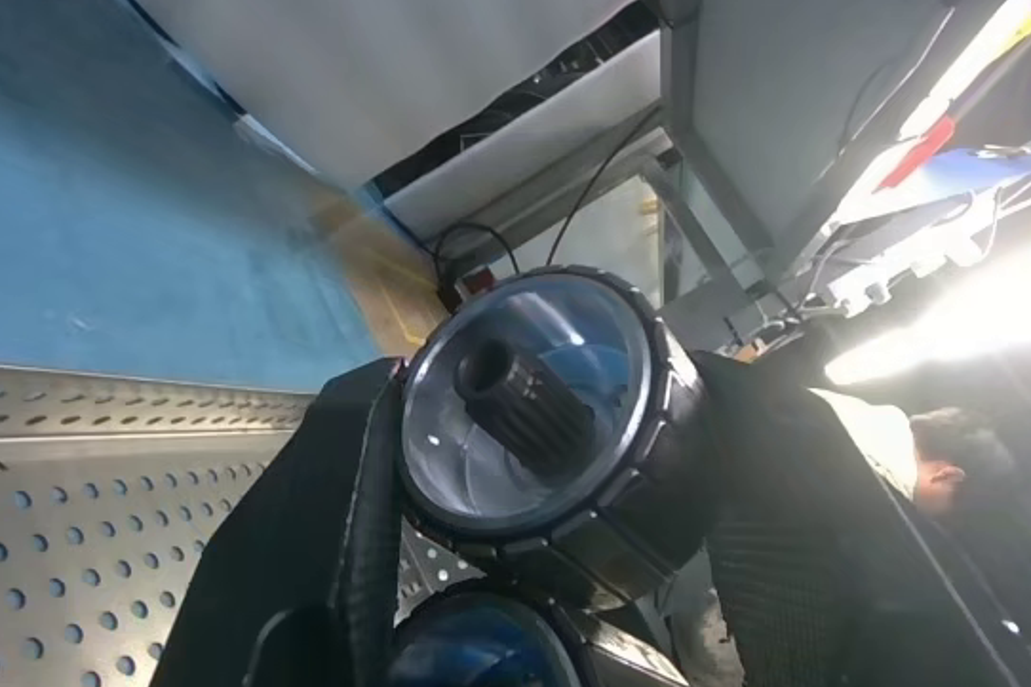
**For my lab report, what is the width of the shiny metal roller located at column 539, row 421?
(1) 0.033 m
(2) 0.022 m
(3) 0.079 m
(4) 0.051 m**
1

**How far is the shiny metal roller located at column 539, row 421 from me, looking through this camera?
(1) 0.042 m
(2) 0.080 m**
2

